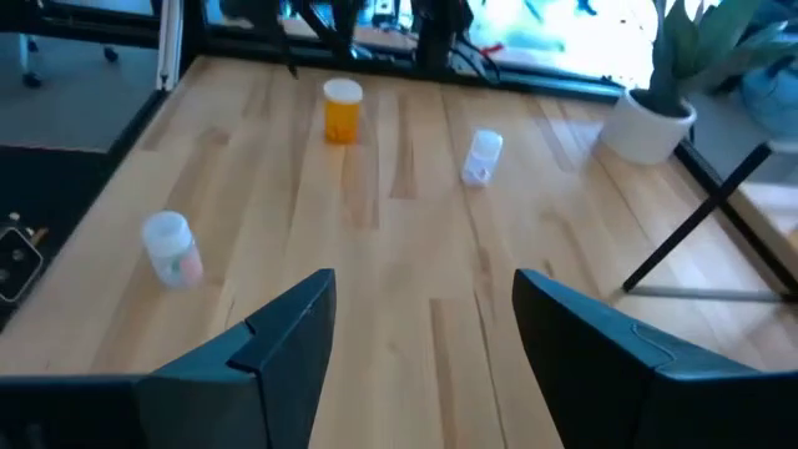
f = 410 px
**Would lining up on the white bottle seen at (167, 236) mean heading right? Return a boolean.**
False

